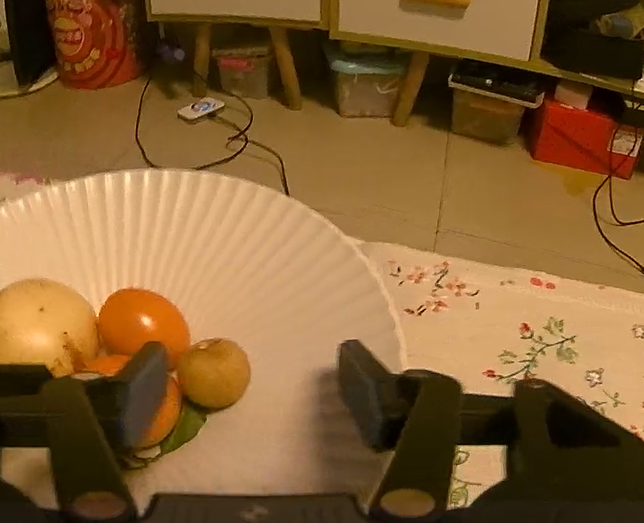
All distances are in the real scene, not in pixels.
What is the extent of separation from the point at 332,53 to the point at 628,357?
893mm

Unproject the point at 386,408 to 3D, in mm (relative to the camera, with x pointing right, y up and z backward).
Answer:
(14, -30, -104)

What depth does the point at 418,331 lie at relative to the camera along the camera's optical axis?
22.8 centimetres

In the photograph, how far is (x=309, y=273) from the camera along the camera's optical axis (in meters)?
0.212

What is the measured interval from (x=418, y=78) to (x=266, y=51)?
12.35 inches

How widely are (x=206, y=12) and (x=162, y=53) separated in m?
0.168

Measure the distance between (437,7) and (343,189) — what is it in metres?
0.365

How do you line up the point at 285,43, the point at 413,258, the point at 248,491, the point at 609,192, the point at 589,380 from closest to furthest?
the point at 248,491
the point at 589,380
the point at 413,258
the point at 609,192
the point at 285,43

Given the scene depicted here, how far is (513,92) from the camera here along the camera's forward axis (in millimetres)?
898

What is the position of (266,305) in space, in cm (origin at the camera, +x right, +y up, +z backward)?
(-2.2, -1.8, -21.2)

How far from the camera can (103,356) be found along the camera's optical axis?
0.558 feet

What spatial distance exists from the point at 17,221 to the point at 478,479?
0.231m

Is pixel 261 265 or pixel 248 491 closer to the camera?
pixel 248 491

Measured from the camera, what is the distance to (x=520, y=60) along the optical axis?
847 millimetres

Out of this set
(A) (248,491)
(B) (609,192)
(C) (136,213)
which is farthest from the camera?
(B) (609,192)

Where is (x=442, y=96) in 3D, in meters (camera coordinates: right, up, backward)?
(0.259, 0.339, -1.036)

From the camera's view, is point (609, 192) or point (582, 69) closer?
point (582, 69)

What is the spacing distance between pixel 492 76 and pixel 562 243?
1.127ft

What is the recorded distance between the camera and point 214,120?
1.017m

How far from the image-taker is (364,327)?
7.33 inches

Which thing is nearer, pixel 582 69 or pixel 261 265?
pixel 261 265

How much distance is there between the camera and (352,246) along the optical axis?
0.210 metres

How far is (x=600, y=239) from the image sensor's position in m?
0.800
